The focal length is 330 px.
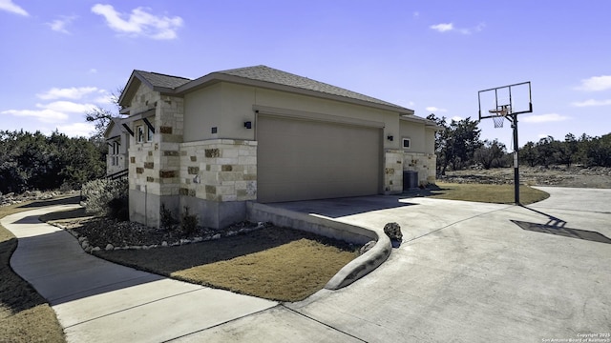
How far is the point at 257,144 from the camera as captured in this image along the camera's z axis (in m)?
10.3

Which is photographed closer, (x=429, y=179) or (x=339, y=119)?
(x=339, y=119)

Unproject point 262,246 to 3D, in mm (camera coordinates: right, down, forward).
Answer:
(-973, 1679, 7398)

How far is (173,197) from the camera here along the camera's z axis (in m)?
11.1

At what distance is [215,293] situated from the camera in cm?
484

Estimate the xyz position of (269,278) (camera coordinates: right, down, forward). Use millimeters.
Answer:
(-572, 1716, 5277)

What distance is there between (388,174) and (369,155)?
1.25 meters

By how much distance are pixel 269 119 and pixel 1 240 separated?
30.0ft

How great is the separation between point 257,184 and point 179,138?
3213mm

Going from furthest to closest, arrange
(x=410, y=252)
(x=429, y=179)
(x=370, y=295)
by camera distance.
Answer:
(x=429, y=179), (x=410, y=252), (x=370, y=295)

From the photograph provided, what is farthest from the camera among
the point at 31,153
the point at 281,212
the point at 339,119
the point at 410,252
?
the point at 31,153

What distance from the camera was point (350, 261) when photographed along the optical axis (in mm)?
5684

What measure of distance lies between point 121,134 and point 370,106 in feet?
50.7

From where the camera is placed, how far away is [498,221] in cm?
790

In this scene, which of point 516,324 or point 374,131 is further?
point 374,131

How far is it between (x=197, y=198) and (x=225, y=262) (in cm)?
446

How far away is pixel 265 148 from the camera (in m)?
10.7

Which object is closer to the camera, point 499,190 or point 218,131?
point 218,131

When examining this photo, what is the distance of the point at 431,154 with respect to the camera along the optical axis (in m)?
19.9

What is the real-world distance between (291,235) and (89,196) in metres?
12.4

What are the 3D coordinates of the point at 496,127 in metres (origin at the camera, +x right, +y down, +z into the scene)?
(7.63, -1.77, 13.17)

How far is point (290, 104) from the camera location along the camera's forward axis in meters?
11.0

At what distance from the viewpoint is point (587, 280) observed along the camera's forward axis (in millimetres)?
4547
